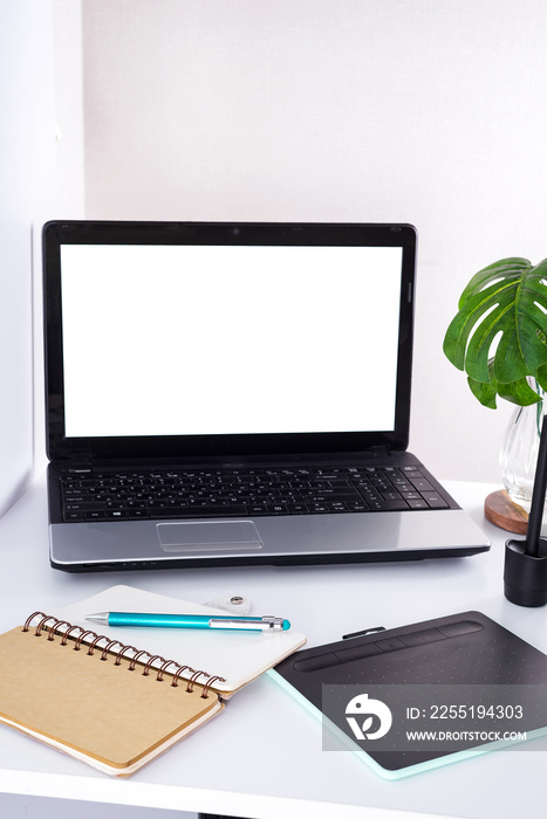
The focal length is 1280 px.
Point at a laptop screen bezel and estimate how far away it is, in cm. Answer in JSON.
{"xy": [221, 238], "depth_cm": 123.0}
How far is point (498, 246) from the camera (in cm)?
164.4
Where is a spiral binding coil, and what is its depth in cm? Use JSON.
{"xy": [121, 652], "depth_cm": 93.2}
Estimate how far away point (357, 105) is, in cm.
159.9
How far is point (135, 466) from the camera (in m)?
1.232
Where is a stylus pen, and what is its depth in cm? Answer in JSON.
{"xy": [192, 621], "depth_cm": 96.7}
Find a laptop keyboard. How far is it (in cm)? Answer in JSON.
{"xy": [244, 494], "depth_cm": 117.6}
